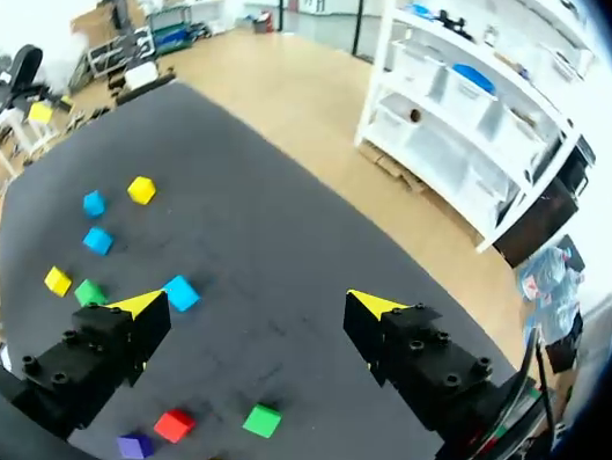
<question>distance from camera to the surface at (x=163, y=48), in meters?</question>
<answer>That's 2.169 meters.</answer>
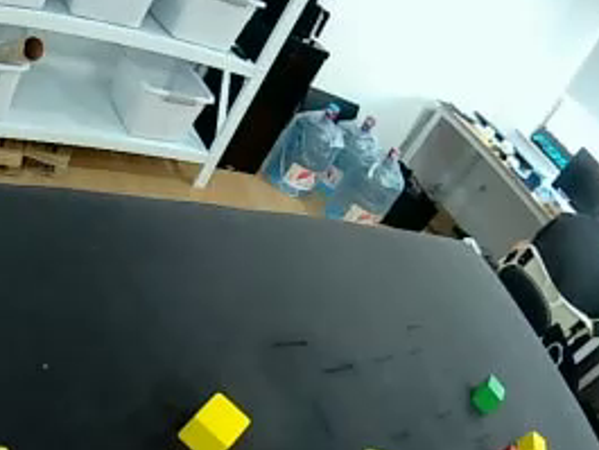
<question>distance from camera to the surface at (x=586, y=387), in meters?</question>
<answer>That's 1.596 meters.</answer>
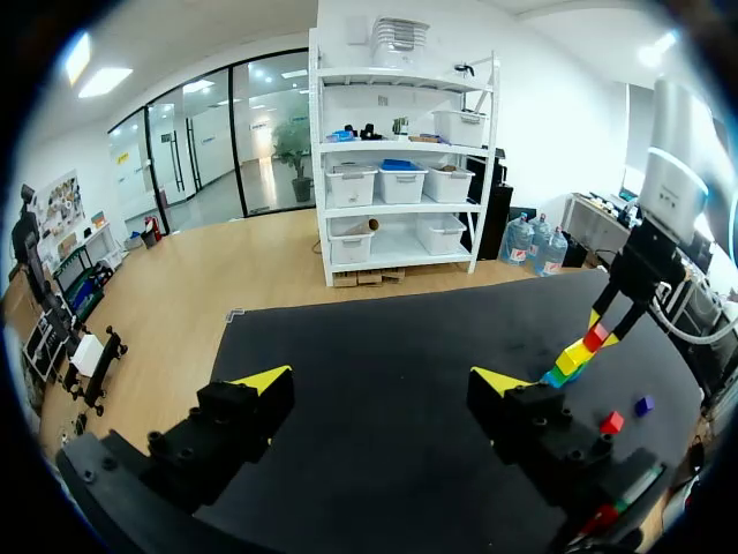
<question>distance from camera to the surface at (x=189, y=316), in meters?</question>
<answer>That's 1.338 meters.</answer>
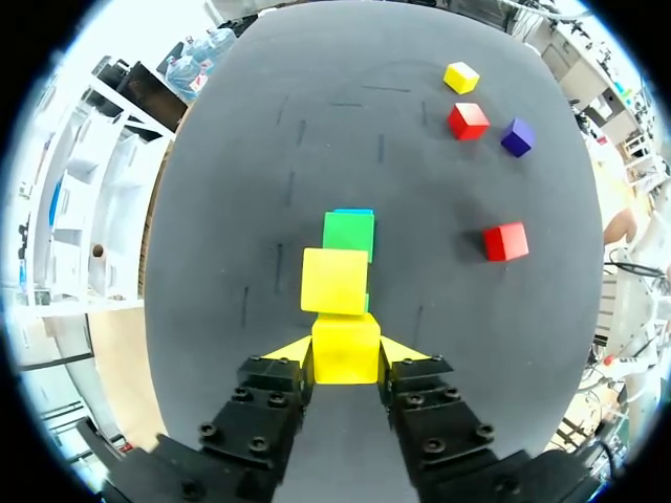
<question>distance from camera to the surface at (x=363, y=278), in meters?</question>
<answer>That's 0.101 meters.</answer>
